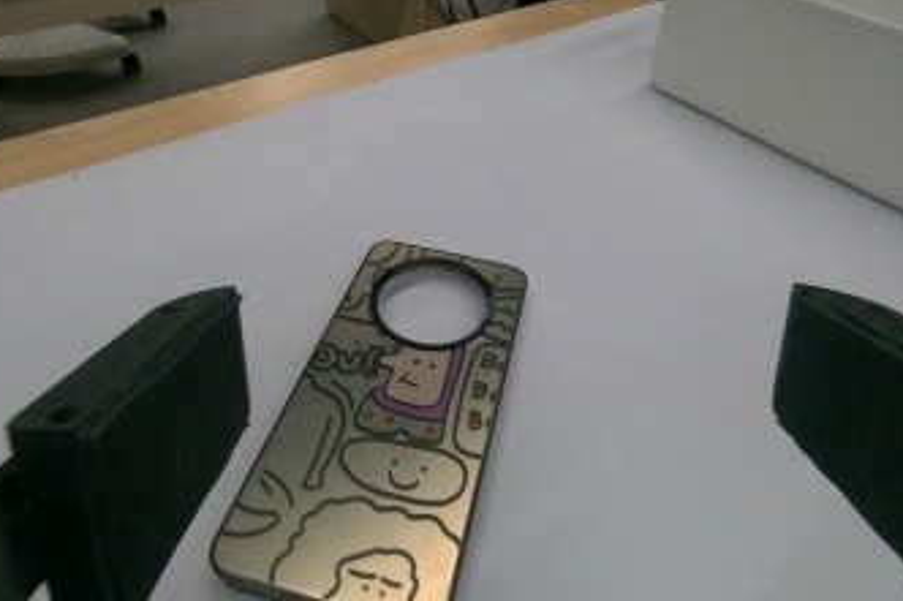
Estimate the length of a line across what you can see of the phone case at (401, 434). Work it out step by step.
Physical size ≈ 7.6 cm
Edge pixels: (283, 406), (484, 454)
Size in the image = √((484 - 283)² + (454 - 406)²) = 207 px
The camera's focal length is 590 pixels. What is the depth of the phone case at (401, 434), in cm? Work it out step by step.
Depth = focal length · physical size / size in the image = 590 · 7.6 / 207 = 21.7 cm
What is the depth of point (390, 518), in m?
0.190
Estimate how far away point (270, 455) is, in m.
0.204
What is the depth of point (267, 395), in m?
0.233
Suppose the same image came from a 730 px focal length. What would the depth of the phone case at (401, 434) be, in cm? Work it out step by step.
Depth = focal length · physical size / size in the image = 730 · 7.6 / 207 = 26.8 cm
